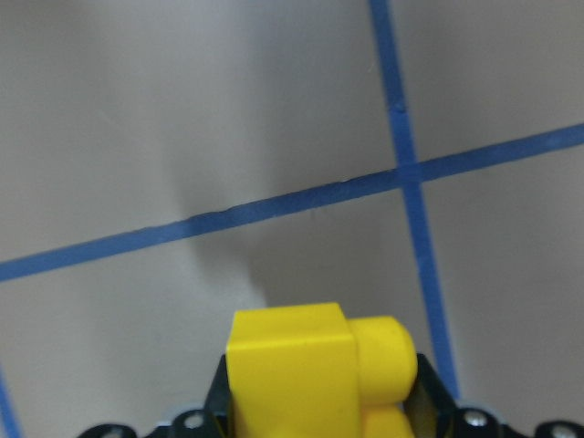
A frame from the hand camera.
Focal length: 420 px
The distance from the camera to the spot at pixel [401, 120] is 8 in.
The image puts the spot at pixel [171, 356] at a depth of 9 in.
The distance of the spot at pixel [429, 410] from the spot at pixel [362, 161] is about 5 in.
